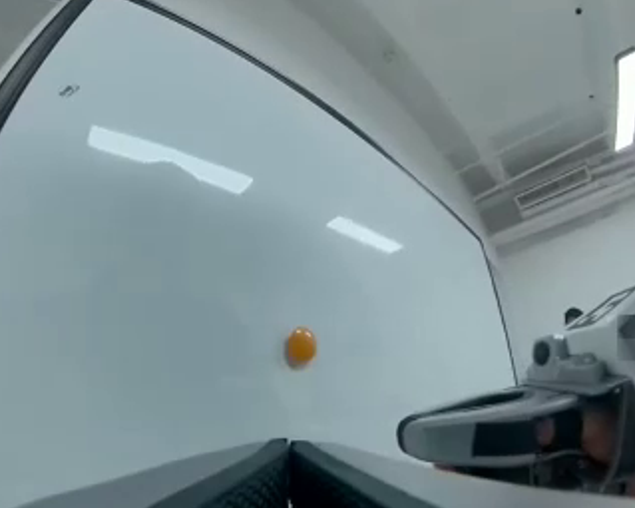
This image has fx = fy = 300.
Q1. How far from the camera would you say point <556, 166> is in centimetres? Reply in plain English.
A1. Roughly 300.0 centimeters.

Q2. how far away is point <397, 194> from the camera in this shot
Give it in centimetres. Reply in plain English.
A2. Somewhere near 56.7 centimeters.

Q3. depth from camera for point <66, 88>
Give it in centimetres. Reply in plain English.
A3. I'd estimate 18.3 centimeters.

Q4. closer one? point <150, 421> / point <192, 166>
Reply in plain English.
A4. Pretty sure it's point <150, 421>.

